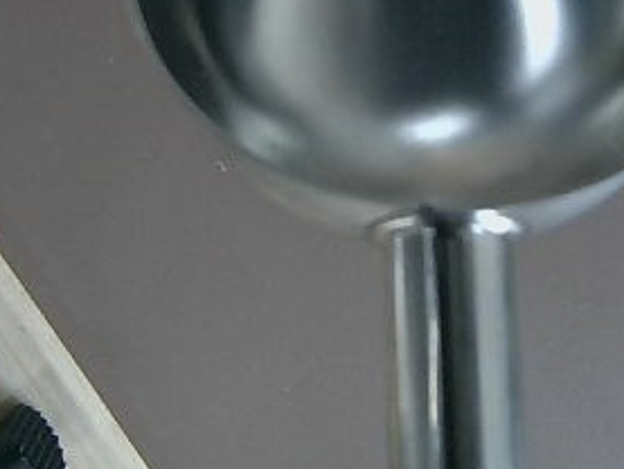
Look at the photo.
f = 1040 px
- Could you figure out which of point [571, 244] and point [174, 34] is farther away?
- point [571, 244]
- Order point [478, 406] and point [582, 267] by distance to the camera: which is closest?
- point [478, 406]
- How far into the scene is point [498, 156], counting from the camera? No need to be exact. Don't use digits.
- one hundred twenty-eight millimetres
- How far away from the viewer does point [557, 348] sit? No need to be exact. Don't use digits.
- four hundred forty millimetres
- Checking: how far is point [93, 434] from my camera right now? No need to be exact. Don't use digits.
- four hundred twenty-four millimetres
